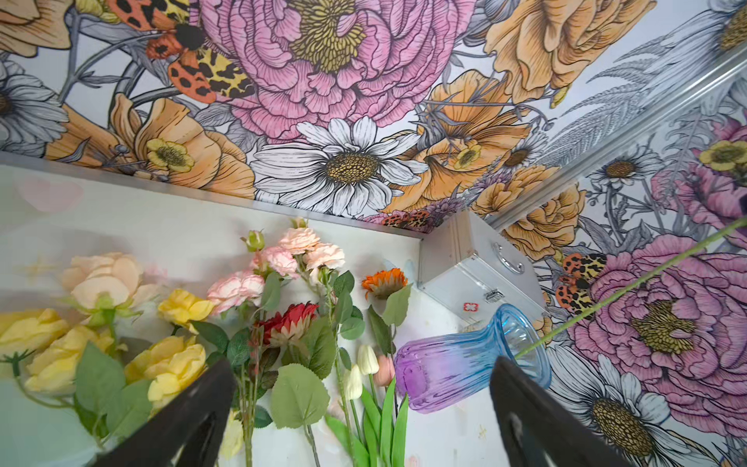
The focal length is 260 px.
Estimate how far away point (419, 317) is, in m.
0.576
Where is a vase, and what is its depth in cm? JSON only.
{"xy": [442, 365], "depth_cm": 40.1}
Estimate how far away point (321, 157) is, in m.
0.453
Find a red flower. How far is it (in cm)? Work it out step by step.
Location: (286, 326)
Endpoints: (285, 312), (299, 338)
Size in the image = √((299 − 285)² + (338 − 312)²) = 30 px
Actual size ≈ 3.7 cm
Distance = focal length × actual size / size in the image = 260 × 3.7 / 30 = 32.1 cm
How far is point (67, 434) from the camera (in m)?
0.229
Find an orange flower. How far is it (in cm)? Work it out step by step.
Location: (385, 283)
Endpoints: (367, 290), (405, 276)
Size in the image = √((405 − 367)² + (290 − 276)²) = 40 px
Actual size ≈ 7.7 cm
Distance = focal length × actual size / size in the image = 260 × 7.7 / 40 = 50.0 cm
